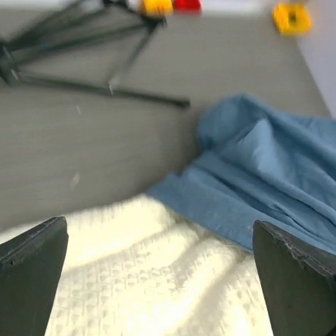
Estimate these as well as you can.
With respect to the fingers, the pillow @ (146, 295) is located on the left.
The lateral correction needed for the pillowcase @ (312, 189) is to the right.
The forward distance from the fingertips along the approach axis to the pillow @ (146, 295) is thirty-five millimetres.
